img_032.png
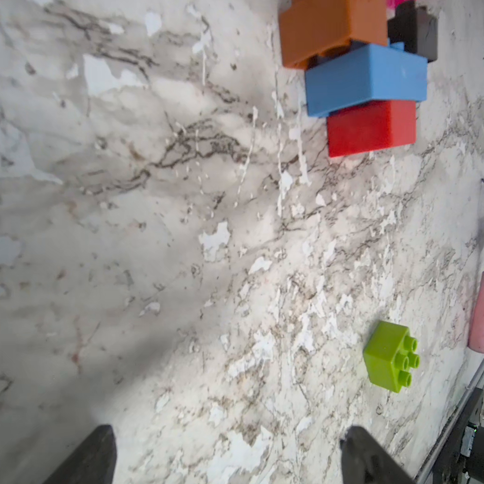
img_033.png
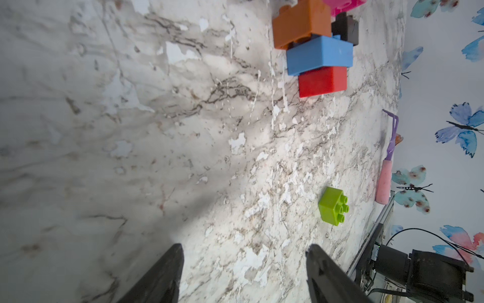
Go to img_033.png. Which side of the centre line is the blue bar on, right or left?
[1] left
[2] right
[2]
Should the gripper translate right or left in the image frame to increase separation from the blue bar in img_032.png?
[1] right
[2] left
[2]
